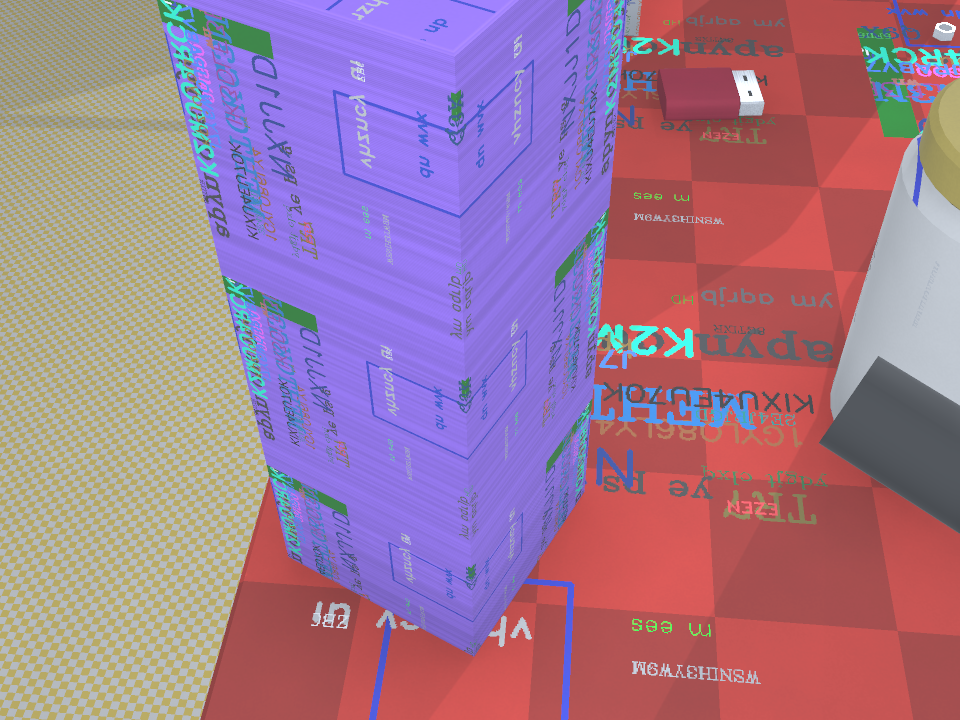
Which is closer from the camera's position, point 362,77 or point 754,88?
point 362,77

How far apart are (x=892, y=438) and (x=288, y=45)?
0.14 m

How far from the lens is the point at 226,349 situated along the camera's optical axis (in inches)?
59.92

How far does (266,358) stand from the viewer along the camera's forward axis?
0.975 ft

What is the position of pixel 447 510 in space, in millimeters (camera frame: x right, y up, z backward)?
(-9, -39, -298)

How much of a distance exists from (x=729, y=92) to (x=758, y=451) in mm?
209

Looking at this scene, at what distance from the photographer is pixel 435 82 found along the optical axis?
0.667 feet

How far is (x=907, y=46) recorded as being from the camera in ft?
1.92

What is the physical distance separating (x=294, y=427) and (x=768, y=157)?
297 mm

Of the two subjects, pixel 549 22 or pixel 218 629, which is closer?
pixel 549 22

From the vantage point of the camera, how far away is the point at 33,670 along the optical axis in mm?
1197

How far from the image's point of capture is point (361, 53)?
8.20 inches

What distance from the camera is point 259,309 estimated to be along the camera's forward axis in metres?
0.28

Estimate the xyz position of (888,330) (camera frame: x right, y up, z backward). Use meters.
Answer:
(0.127, 0.009, -0.353)

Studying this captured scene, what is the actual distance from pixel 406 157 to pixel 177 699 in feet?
3.51

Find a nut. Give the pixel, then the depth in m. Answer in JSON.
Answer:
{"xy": [944, 31], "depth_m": 0.583}

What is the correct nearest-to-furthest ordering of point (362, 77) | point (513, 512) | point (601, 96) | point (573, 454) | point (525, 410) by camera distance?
point (362, 77) < point (601, 96) < point (525, 410) < point (513, 512) < point (573, 454)

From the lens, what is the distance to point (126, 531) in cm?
131.9
